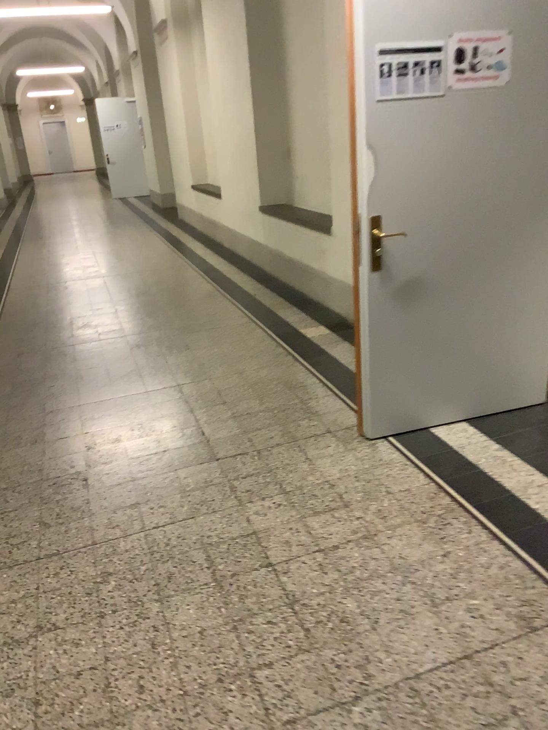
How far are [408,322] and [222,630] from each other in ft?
5.08

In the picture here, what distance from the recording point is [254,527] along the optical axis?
7.77ft

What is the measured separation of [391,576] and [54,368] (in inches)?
114

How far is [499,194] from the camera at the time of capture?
268cm

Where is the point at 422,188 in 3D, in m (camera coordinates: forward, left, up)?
(2.57, -0.64, 0.72)

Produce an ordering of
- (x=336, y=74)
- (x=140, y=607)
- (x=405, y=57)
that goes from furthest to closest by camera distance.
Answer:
1. (x=336, y=74)
2. (x=405, y=57)
3. (x=140, y=607)

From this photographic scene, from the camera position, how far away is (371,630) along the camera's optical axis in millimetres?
1845

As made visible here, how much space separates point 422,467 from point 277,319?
236cm

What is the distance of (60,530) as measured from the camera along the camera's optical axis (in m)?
2.44

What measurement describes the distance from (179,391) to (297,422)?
85 centimetres

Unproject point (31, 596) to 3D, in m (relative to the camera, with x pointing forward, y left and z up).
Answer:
(2.10, 0.84, -0.83)

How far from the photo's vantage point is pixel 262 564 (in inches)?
85.3

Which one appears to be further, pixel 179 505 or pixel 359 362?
pixel 359 362

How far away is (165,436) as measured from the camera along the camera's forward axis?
3.11 m

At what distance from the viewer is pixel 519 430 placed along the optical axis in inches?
114

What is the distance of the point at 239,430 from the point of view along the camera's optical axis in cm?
311

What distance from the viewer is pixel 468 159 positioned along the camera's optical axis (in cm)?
258

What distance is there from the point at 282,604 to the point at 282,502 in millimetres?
577

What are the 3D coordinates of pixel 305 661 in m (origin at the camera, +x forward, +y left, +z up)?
(1.75, -0.09, -0.88)

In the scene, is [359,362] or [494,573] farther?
[359,362]

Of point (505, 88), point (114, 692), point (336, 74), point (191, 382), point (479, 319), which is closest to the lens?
point (114, 692)

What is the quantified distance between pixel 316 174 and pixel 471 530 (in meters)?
3.39

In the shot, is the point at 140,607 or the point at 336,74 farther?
the point at 336,74
